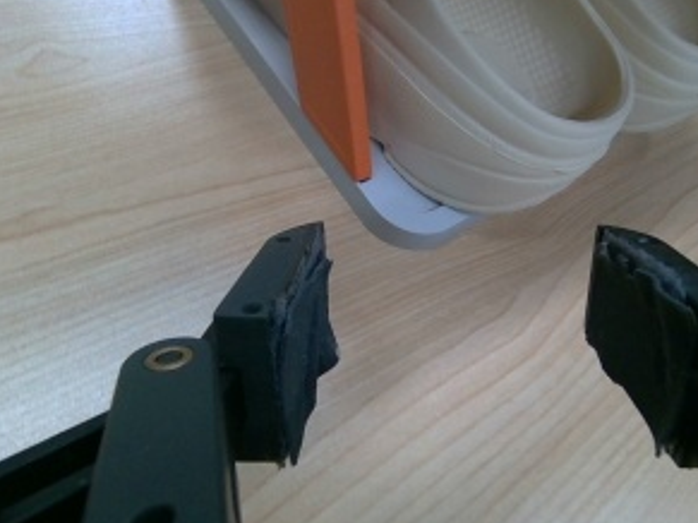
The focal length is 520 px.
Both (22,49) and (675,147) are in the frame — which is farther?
(675,147)

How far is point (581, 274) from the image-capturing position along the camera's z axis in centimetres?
21.2

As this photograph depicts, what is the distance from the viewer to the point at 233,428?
0.076 meters

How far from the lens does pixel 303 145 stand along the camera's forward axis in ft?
0.669

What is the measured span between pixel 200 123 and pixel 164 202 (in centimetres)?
3.6

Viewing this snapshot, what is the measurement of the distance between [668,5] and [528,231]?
0.137 metres

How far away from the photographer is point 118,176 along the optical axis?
17.9 cm

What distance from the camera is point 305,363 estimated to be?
0.089 metres

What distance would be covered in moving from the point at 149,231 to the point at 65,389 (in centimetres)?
5.2

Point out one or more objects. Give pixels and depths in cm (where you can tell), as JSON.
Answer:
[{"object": "orange post", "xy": [327, 65], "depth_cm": 17.1}, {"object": "beige slippers", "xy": [500, 77]}]

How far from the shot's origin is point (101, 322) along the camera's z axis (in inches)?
6.21

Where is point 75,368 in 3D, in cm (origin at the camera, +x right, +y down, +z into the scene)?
(-7.4, 2.9, 15.1)

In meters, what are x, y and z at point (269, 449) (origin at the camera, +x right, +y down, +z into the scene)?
(-0.012, 0.028, 0.080)

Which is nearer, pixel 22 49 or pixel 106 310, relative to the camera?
pixel 106 310

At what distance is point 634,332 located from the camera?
0.084 meters

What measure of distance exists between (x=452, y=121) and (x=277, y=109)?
7.7 cm

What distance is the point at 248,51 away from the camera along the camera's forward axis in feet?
0.685

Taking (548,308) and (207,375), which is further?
(548,308)
